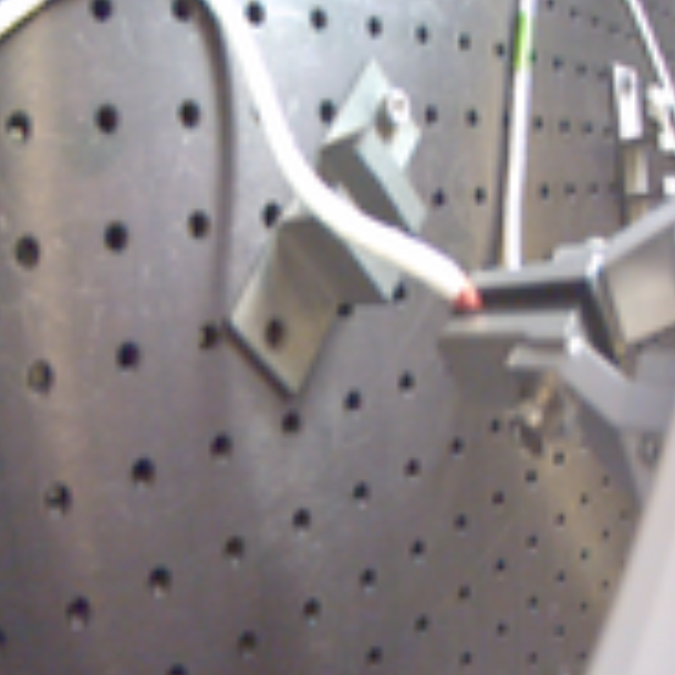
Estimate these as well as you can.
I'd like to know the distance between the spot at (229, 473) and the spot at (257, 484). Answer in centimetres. 1.0 cm.
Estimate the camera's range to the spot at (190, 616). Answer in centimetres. 15.6 cm.
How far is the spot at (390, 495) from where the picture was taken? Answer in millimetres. 199 mm.
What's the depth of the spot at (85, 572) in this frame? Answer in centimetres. 13.8 cm.
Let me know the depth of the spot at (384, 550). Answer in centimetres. 19.9 cm.
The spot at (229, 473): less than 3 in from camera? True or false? False.
